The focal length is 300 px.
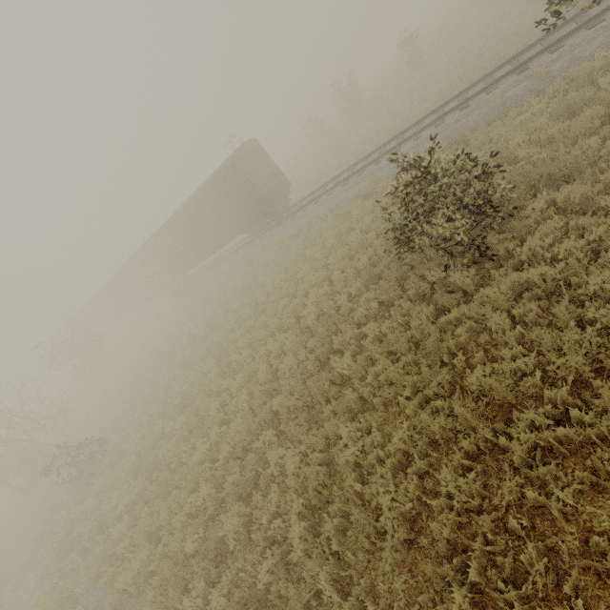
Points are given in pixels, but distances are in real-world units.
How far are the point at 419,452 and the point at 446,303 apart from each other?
3.11m

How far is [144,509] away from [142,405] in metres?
6.92

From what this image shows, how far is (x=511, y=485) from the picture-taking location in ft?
12.9

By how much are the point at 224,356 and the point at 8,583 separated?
1231 centimetres

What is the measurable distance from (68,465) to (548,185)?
19.7 m

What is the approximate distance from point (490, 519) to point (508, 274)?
4.26 metres

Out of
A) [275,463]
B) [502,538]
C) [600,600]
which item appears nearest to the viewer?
[600,600]

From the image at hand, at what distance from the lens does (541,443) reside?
413 cm

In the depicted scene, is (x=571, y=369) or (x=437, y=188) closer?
(x=571, y=369)

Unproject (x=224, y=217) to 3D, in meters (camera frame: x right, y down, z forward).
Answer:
(-5.37, -5.81, 20.33)

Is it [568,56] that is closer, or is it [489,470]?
[489,470]

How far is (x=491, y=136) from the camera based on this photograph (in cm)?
1030

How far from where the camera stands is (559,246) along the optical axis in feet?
19.6

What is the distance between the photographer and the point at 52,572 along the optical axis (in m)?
10.5

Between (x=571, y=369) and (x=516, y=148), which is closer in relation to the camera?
(x=571, y=369)

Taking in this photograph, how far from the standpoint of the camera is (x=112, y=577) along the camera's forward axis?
8.21 meters

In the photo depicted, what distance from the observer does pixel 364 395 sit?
673 cm

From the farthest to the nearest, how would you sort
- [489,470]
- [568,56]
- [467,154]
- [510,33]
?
1. [510,33]
2. [568,56]
3. [467,154]
4. [489,470]

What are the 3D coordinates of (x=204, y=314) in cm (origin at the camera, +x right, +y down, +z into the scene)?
(-637, 57, 1931)

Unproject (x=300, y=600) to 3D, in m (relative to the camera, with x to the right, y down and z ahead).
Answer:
(-0.06, 4.45, 4.59)

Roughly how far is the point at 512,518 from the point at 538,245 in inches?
186

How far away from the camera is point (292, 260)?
48.0 feet
